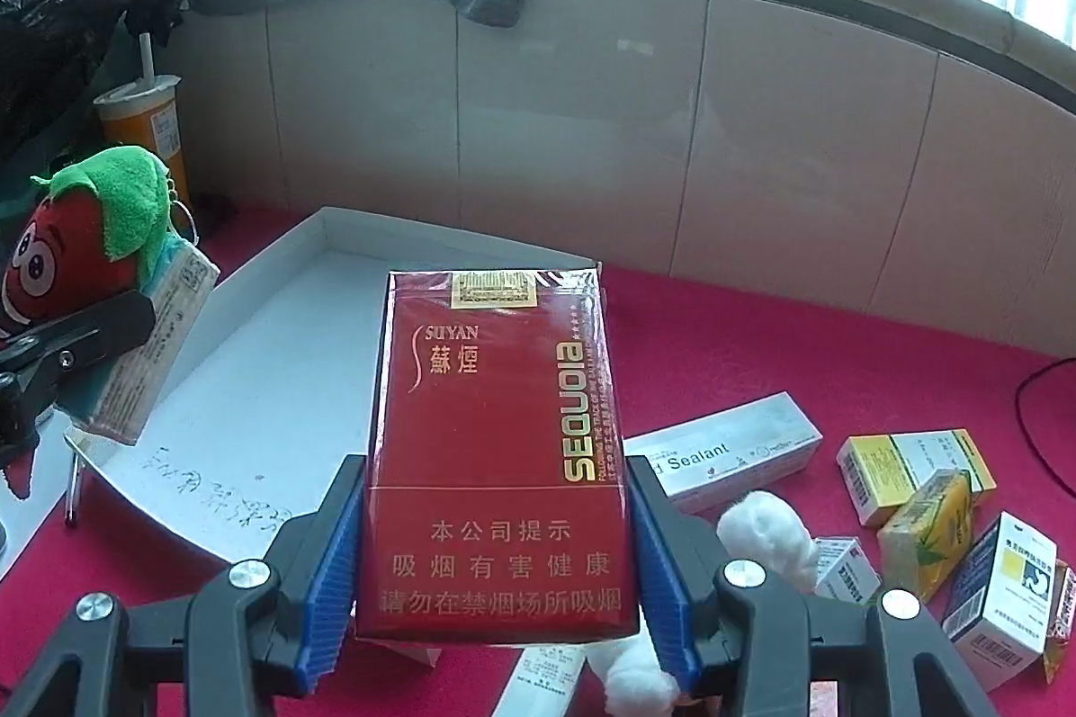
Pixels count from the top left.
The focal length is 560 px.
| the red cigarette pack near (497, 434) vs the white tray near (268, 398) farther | The white tray. |
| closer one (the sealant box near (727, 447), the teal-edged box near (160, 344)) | The teal-edged box. |
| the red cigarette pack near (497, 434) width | 5 cm. |
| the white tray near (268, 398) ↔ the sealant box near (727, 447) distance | 29 cm. |
